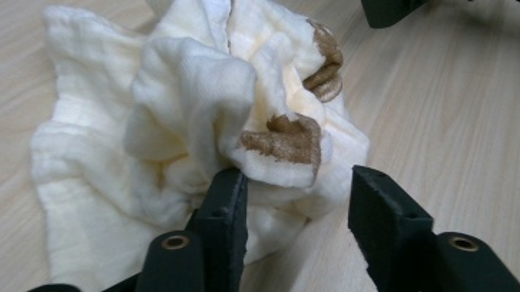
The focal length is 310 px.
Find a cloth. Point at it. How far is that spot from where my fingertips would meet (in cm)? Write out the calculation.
Where the fingertips would meet: pixel (298, 192), depth ≈ 11.4 cm
Cloth: pixel (204, 96), depth ≈ 8.1 cm
Forward = object depth − fingertip depth = 8.1 − 11.4 = -3.3 cm
Right of the fingertips ≈ -2.7 cm
Down from the fingertips ≈ -2.7 cm
Straight-line distance = √(forward² + right² + down²) = √((-3.3)² + (-2.7)² + (-2.7)²) = 5.0 cm
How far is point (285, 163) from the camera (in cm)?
10.4
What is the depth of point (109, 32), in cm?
14.0
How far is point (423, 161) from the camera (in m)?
0.170
